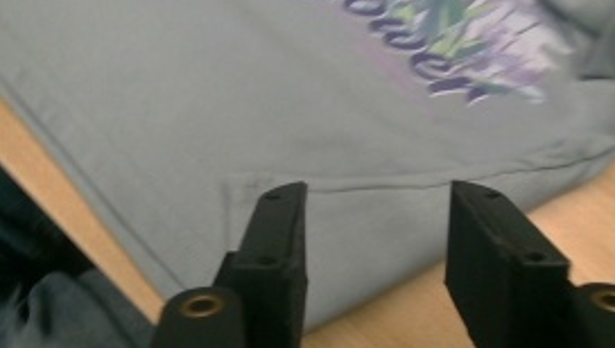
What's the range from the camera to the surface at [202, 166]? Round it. It's 21 centimeters away.
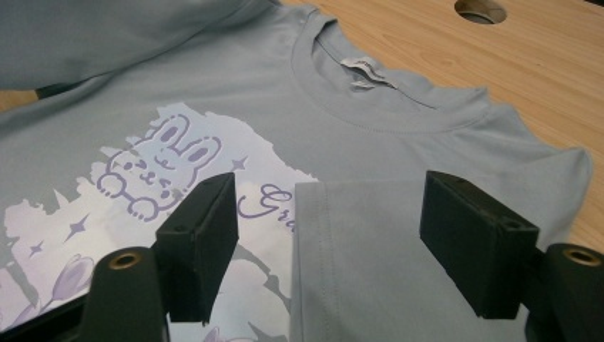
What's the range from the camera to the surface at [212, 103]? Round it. It's 23 centimeters away.
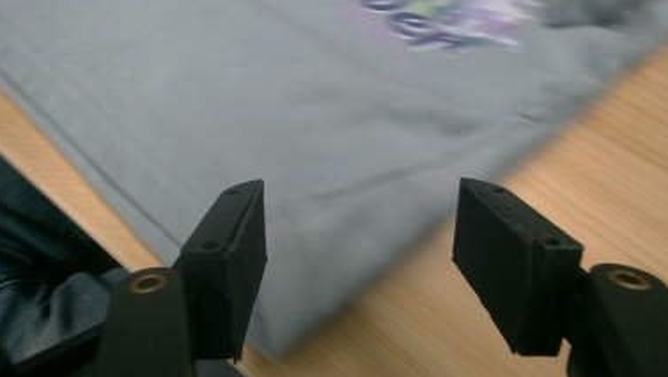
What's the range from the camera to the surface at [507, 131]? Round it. It's 17 centimeters away.
